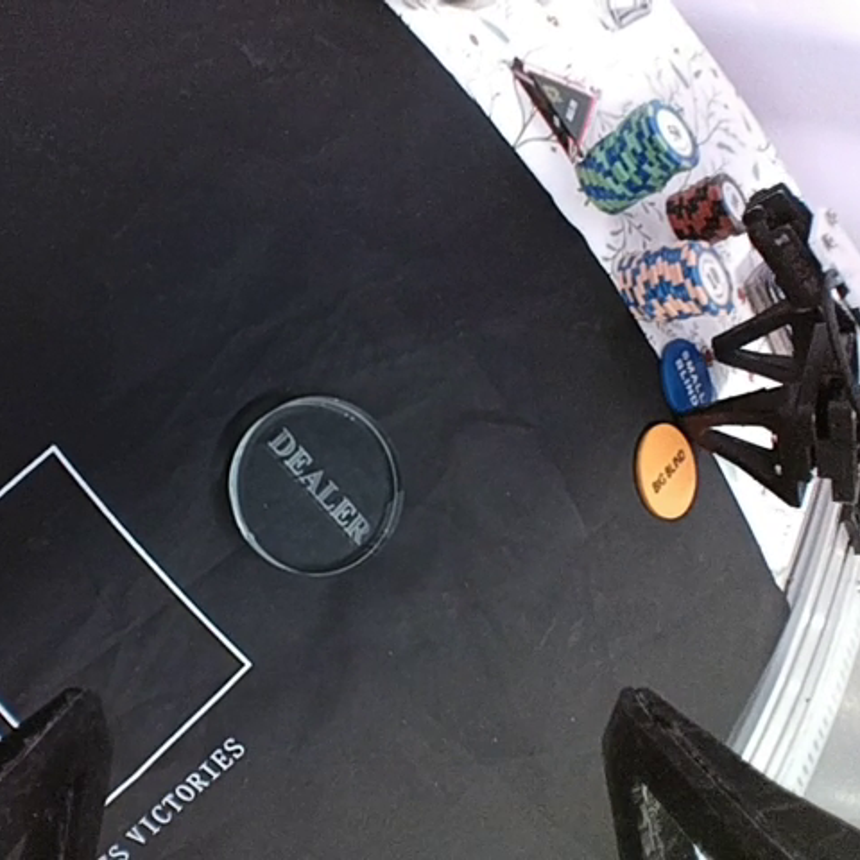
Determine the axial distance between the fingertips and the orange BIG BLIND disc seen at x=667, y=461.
About 18.8 cm.
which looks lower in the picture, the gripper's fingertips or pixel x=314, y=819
Pixel x=314, y=819.
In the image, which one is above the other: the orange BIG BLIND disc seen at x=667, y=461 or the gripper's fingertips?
The orange BIG BLIND disc seen at x=667, y=461.
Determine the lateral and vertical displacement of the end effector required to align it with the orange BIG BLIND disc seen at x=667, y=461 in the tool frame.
Right by 15.8 cm, then down by 5.5 cm.
